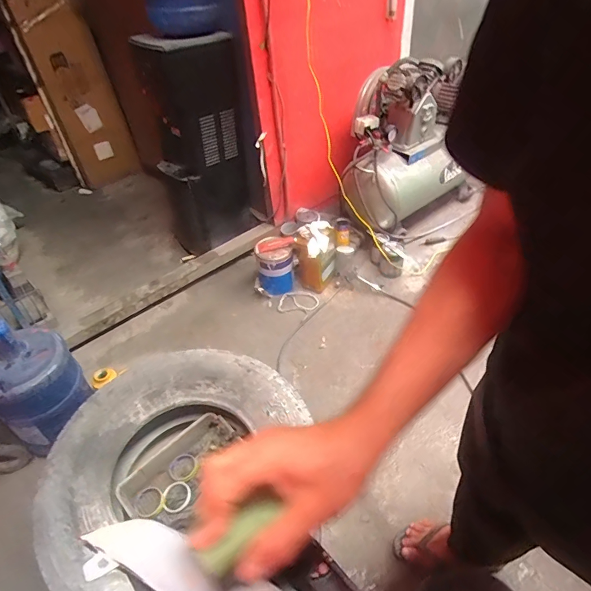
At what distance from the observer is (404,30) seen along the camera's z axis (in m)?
1.998

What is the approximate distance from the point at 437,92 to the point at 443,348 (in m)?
1.868

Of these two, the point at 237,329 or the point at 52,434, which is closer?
the point at 52,434

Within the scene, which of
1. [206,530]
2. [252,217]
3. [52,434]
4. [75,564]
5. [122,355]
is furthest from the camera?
[252,217]

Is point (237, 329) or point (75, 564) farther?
point (237, 329)

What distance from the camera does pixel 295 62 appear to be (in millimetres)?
1682

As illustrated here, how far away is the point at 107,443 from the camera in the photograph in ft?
3.836

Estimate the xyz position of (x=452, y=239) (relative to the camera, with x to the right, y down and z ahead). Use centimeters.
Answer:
(81.8, -29.2, 213.9)

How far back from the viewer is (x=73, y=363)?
1300 mm

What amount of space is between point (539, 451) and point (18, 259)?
7.846 ft

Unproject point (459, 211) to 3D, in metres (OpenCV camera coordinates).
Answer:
(0.933, -0.482, 2.348)

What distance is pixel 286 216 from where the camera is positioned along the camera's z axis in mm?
2114

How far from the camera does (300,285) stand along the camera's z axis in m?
1.948

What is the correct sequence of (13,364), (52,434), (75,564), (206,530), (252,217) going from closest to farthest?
(206,530), (75,564), (13,364), (52,434), (252,217)

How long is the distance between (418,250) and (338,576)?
6.179 feet

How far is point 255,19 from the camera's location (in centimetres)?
147.6

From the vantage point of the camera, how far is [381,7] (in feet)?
6.044

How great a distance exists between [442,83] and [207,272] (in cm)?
134.8

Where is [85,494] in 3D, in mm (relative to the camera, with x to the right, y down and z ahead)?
(-561, 529, 1097)

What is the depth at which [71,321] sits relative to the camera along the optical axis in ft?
6.039

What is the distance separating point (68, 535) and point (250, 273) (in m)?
1.288

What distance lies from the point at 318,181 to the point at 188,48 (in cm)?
87.8
